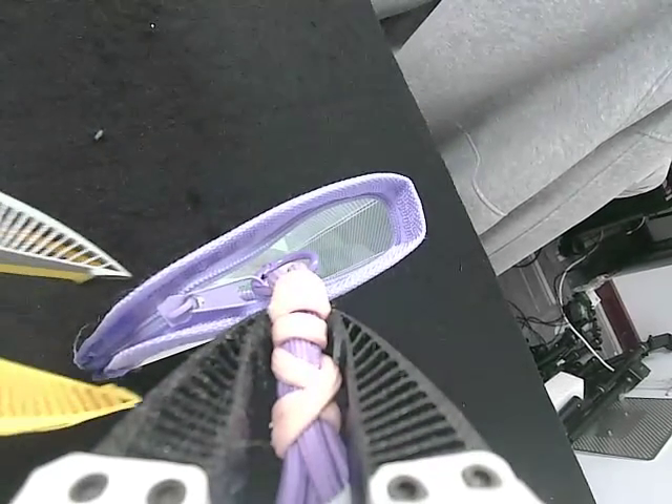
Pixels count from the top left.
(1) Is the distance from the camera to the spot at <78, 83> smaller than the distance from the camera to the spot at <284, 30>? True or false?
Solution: True.
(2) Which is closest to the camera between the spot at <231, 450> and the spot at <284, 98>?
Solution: The spot at <231, 450>.
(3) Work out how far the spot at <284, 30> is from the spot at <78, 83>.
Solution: Around 196 mm.
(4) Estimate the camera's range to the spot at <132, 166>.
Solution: Around 359 mm.
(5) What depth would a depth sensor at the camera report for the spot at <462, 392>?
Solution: Around 446 mm.
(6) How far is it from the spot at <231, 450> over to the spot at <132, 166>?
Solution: Around 318 mm.
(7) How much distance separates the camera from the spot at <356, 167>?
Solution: Around 459 mm.
